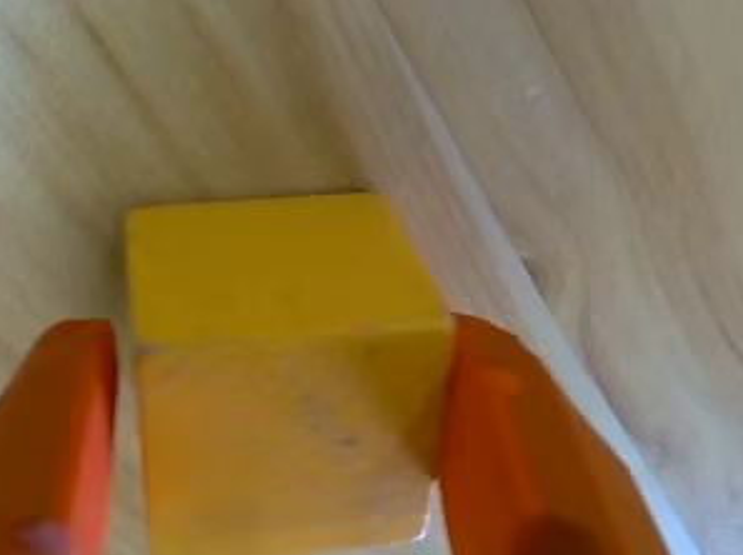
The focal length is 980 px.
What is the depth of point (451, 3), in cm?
14.0
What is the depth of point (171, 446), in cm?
12.8
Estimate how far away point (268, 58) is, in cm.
14.1
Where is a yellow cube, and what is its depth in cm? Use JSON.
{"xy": [288, 318], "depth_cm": 12.4}
